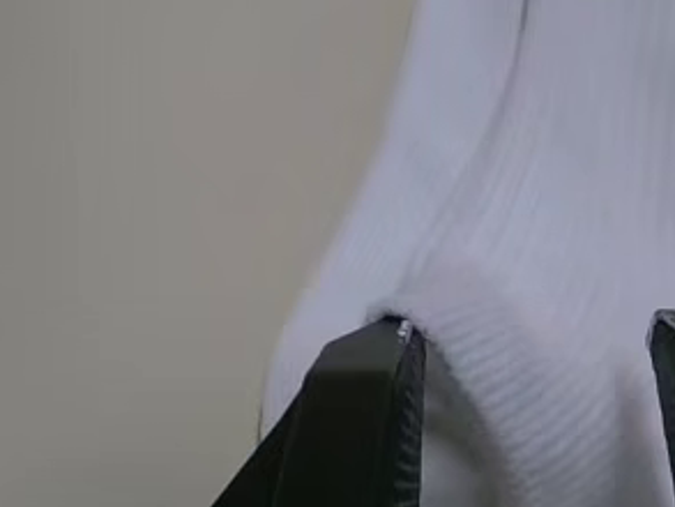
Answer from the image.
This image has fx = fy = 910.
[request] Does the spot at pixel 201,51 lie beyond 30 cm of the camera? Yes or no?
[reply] No.
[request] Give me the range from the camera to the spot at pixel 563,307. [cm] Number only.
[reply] 11.3
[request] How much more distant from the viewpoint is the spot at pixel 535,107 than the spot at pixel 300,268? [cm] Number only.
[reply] 2.2
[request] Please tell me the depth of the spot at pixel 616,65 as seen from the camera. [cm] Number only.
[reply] 14.6
